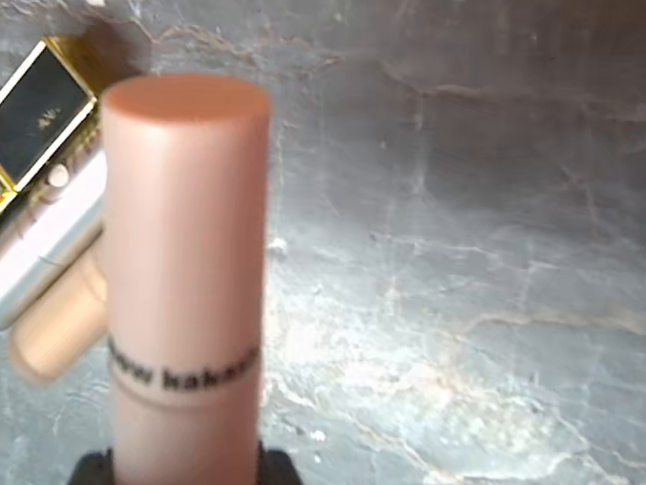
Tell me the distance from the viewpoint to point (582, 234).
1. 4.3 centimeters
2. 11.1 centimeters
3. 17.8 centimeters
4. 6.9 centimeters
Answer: 3
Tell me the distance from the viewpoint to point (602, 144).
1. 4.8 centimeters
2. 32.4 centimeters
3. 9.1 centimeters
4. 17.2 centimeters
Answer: 4
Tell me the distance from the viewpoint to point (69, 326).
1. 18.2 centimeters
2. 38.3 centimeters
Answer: 1
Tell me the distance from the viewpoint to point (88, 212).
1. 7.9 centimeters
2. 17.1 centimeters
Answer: 2
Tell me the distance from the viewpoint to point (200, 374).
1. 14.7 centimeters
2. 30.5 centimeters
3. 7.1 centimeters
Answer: 3
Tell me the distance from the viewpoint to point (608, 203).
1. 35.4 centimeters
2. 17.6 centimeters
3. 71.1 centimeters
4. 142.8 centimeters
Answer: 2
